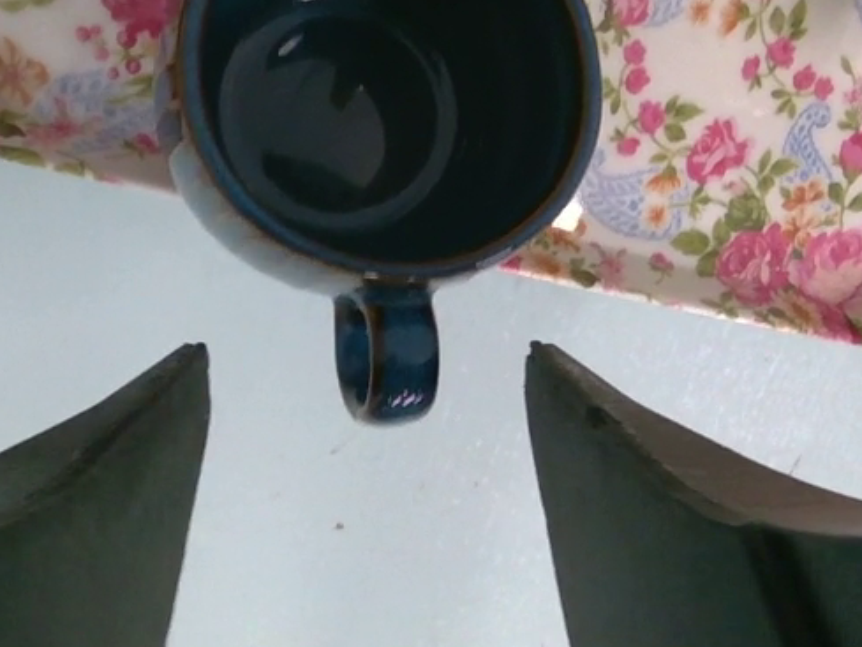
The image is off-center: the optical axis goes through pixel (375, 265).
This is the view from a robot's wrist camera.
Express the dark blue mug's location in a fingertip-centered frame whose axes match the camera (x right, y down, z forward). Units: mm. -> (3, -60, 21)
